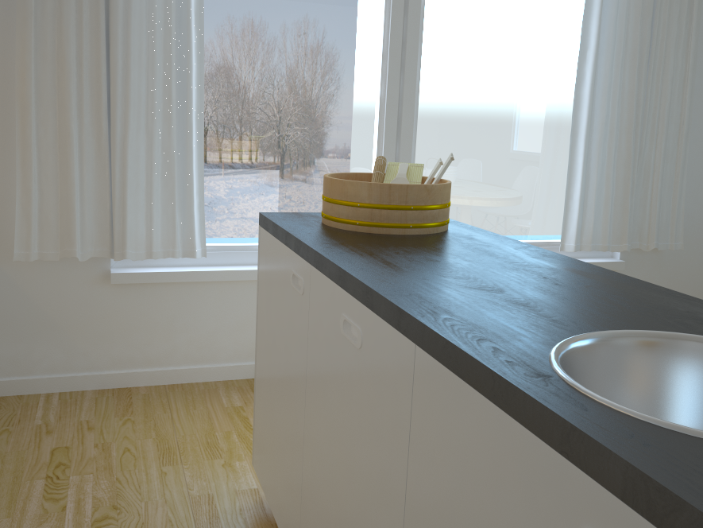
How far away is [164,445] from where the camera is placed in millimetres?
2685

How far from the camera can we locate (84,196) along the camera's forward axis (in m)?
2.90

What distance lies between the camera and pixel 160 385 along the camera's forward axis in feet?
10.7

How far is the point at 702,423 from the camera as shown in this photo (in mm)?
1068

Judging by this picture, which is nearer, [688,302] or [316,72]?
[688,302]

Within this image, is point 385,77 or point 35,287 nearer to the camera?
point 35,287

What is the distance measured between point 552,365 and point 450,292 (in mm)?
389

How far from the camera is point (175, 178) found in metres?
2.99

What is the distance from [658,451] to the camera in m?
0.69

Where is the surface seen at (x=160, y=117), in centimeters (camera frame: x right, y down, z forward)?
(-81, -62, 293)

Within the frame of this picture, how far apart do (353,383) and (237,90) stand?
7.04 ft

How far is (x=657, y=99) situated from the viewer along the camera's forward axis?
3.76 meters

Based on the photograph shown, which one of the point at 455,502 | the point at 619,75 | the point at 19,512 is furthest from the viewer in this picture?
the point at 619,75

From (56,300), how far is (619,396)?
2591 mm

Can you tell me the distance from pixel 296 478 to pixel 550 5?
9.42ft

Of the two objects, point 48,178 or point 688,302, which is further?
point 48,178

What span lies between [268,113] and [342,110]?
0.37 m

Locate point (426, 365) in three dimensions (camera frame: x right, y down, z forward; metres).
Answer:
(0.11, 0.15, 1.08)

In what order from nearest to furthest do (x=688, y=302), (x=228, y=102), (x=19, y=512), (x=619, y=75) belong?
(x=688, y=302)
(x=19, y=512)
(x=228, y=102)
(x=619, y=75)

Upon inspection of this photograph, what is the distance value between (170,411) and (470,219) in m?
1.80

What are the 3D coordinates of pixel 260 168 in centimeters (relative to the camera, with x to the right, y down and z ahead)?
(-43, -45, 331)

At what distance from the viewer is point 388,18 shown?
3.35 m

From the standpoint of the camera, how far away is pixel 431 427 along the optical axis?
106 centimetres
